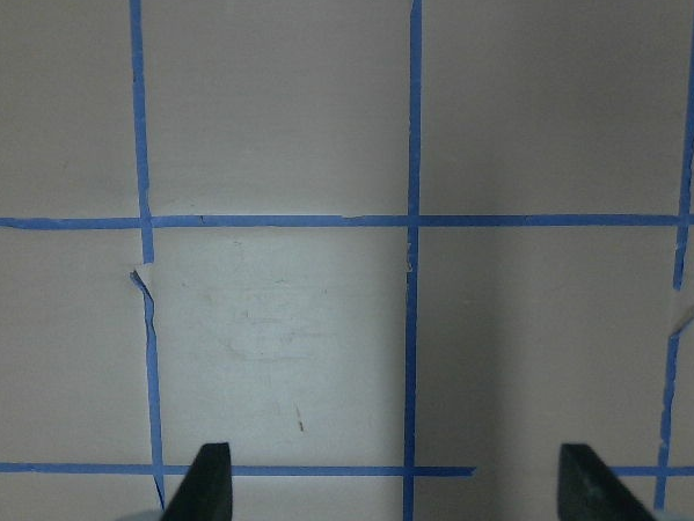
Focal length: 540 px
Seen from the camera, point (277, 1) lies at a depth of 18 in.
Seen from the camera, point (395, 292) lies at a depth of 19 in.
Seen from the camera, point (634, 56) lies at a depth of 18 in.
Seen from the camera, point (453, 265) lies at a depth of 19 in.
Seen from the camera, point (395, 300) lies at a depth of 19 in.
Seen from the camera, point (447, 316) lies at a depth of 19 in.
